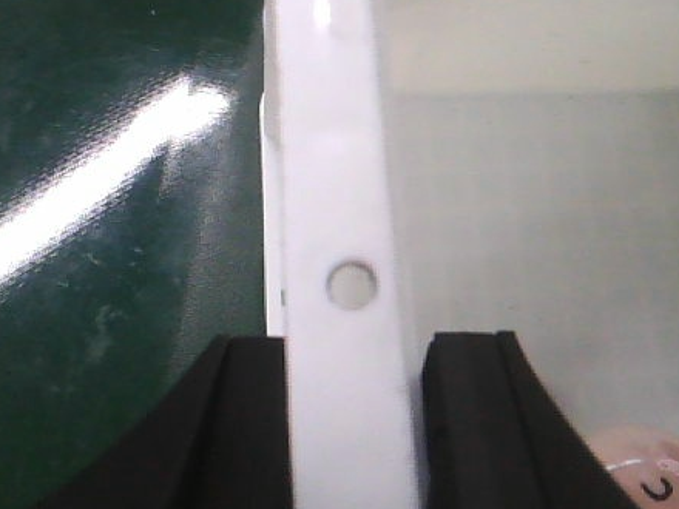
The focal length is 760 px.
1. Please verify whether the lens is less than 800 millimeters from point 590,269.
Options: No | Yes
Yes
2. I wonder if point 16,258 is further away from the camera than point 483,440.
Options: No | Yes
Yes
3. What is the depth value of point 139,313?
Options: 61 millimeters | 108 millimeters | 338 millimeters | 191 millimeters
338 millimeters
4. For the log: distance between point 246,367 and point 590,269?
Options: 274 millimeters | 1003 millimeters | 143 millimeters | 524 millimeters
274 millimeters
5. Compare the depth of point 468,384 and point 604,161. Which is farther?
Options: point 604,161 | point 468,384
point 604,161
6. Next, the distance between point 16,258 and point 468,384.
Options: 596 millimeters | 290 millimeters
290 millimeters
